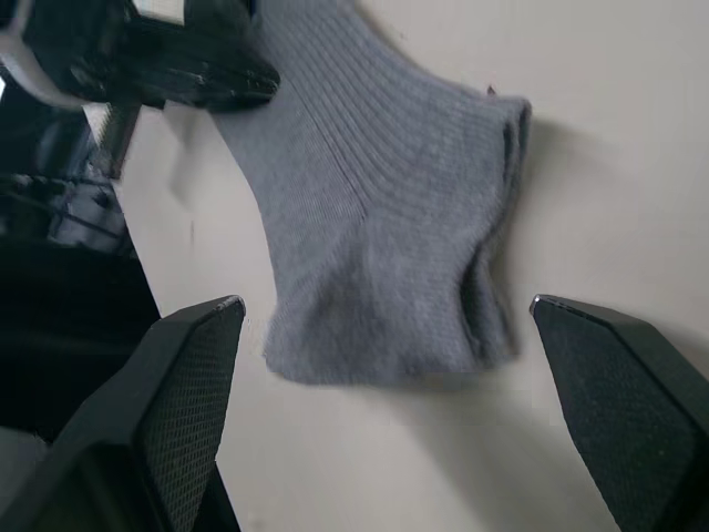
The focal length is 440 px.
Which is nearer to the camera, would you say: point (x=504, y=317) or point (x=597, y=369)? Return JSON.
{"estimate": "point (x=597, y=369)"}
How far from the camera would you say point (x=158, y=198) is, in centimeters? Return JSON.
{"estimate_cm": 24.1}
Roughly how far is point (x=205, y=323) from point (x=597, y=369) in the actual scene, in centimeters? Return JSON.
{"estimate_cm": 7.0}
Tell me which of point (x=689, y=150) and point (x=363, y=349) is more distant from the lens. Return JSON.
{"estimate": "point (x=363, y=349)"}
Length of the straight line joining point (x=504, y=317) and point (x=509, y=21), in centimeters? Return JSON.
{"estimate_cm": 8.0}
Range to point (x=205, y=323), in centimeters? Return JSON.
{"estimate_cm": 7.8}
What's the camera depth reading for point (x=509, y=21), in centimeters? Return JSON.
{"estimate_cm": 11.6}
